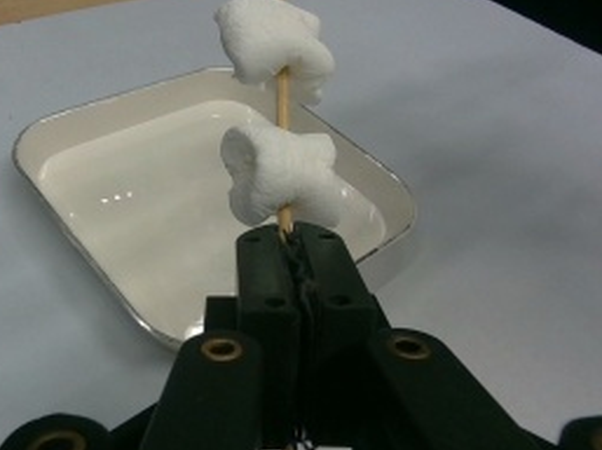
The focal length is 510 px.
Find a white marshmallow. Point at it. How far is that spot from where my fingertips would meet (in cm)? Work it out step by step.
Where the fingertips would meet: at (279, 284), depth ~ 11.4 cm
White marshmallow: at (268, 31), depth ~ 9.8 cm
Ahead = object depth - fingertip depth = 9.8 - 11.4 = -1.6 cm
Right of the fingertips ~ -0.3 cm
Down from the fingertips ~ -5.0 cm
Distance = sqrt(ahead**2 + right**2 + down**2) = sqrt((-1.6)**2 + (-0.3)**2 + (-5.0)**2) = 5.3 cm
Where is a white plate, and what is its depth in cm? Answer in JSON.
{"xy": [118, 158], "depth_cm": 26.0}
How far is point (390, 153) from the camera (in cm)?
29.7
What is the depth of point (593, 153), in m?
0.328
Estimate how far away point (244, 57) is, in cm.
9.9
